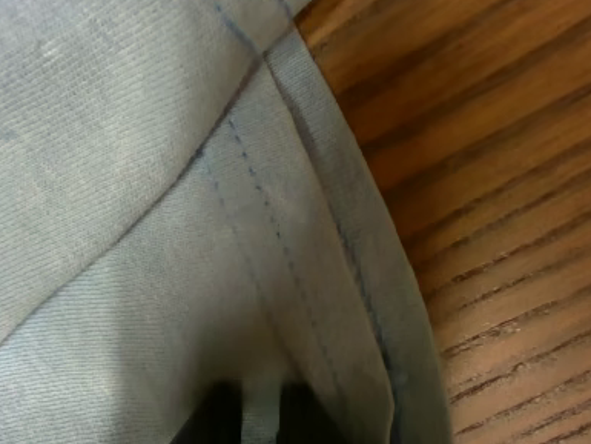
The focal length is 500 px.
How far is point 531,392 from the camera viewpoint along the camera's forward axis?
9.3 centimetres

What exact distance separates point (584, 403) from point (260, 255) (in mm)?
66

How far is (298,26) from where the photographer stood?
0.078 metres

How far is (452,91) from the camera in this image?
80 millimetres

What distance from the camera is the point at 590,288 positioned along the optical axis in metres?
0.088

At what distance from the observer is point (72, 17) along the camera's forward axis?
7.1cm

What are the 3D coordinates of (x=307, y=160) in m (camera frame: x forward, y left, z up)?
(0.080, -0.002, 0.010)

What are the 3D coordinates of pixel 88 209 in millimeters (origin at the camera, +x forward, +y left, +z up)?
(80, 34, 2)

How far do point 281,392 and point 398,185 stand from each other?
4.2 cm

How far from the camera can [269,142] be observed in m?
0.078

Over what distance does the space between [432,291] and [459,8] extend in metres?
0.046

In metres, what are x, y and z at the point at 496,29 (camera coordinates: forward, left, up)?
(0.077, -0.030, 0.029)

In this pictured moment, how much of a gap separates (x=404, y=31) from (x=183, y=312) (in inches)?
2.29

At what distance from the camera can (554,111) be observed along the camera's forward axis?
3.15 inches

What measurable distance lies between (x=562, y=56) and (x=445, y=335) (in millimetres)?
49

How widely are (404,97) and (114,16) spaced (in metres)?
0.046

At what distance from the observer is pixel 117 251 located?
3.25 inches

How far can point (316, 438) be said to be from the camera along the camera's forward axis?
69mm
